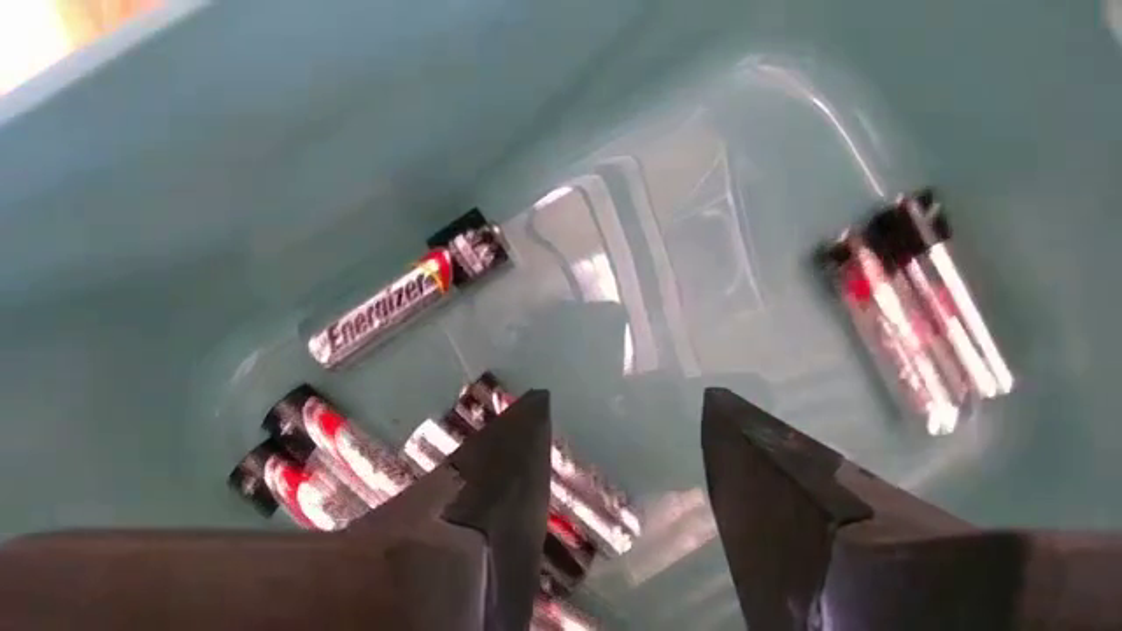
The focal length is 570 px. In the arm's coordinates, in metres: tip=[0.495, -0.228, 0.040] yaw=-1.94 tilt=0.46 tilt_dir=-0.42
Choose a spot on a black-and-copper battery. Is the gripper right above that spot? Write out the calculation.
Black-and-copper battery: pixel (882, 305)
Spot straight below the gripper: (610, 410)
Offset right in the picture ≈ 0.067 m
Offset up in the picture ≈ 0.026 m
Picture right, in the arm's axes = (cos(yaw), sin(yaw)) = (cos(-1.94), sin(-1.94)) = (-0.361, -0.933)
Picture up, in the arm's axes = (-sin(yaw), cos(yaw)) = (0.933, -0.361)
Move = offset right × picture right + offset up × picture up = 0.067 × (-0.361, -0.933) + 0.026 × (0.933, -0.361) = (0.000, -0.072) m
New position = tip + move = (0.495, -0.228) + (0.000, -0.072) = (0.495, -0.300) m
Length of the move = √(0.000² + (-0.072)²) = 0.072 m
Lined up (within 0.02 m)? 0.072 ≥ 0.02, so no
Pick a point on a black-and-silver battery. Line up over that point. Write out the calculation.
Black-and-silver battery: pixel (908, 226)
Spot straight below the gripper: (610, 410)
Offset right in the picture ≈ 0.074 m
Offset up in the picture ≈ 0.045 m
Picture right, in the arm's axes = (cos(yaw), sin(yaw)) = (cos(-1.94), sin(-1.94)) = (-0.361, -0.933)
Picture up, in the arm's axes = (-sin(yaw), cos(yaw)) = (0.933, -0.361)
Move = offset right × picture right + offset up × picture up = 0.074 × (-0.361, -0.933) + 0.045 × (0.933, -0.361) = (0.015, -0.085) m
New position = tip + move = (0.495, -0.228) + (0.015, -0.085) = (0.510, -0.313) m
Length of the move = √(0.015² + (-0.085)²) = 0.086 m
Lined up before the move (within 0.02 m)? 0.086 ≥ 0.02, so no
